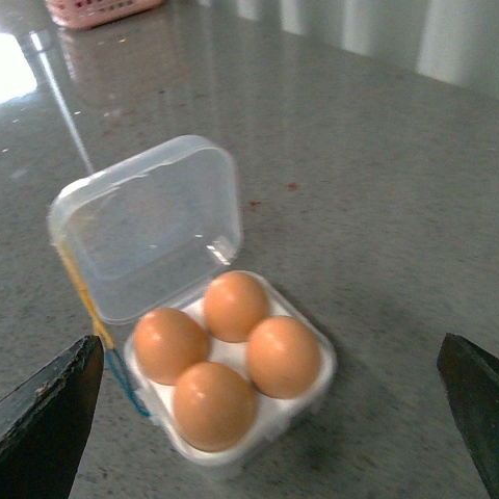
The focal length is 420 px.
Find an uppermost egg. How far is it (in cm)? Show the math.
Location: (236, 304)
Edge pixels: (211, 331), (256, 280)
Span in pixels = sqrt((256 - 211)^2 + (331 - 280)^2) = 68 px
Real span: about 4.2 cm
Depth = focal length * real span / span in pixels = 420 * 4.2 / 68 = 25.9 cm
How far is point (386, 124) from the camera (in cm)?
48.3
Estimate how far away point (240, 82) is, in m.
0.617
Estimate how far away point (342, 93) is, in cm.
55.5
